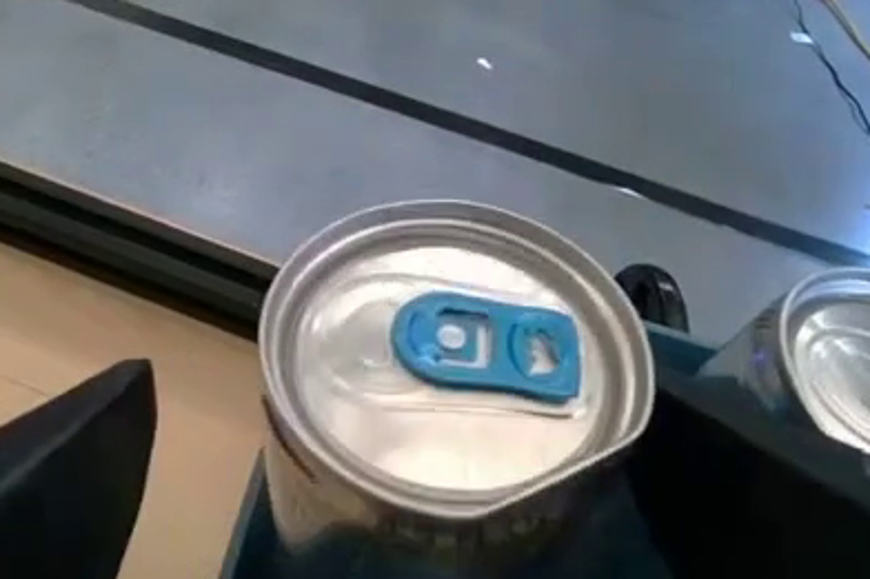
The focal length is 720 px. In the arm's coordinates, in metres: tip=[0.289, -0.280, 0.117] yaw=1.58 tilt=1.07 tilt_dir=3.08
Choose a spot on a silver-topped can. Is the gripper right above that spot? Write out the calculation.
Silver-topped can: at (456, 360)
Spot straight below the gripper: (400, 402)
Error right in the picture ≈ 0.004 m
Error up in the picture ≈ -0.004 m
Picture right, in the arm's axes = (cos(yaw), sin(yaw)) = (cos(1.58), sin(1.58)) = (-0.009, 1.000)
Picture up, in the arm's axes = (-sin(yaw), cos(yaw)) = (-1.000, -0.009)
Move = error right · picture right + error up · picture up = 0.004 · (-0.009, 1.000) + (-0.004) · (-1.000, -0.009) = (0.004, 0.004) m
Goal = tip + move = (0.289, -0.280) + (0.004, 0.004) = (0.293, -0.276) m
Length of the move = √(0.004² + 0.004²) = 0.006 m
Lined up (within 0.02 m)? 0.006 < 0.02, so yes
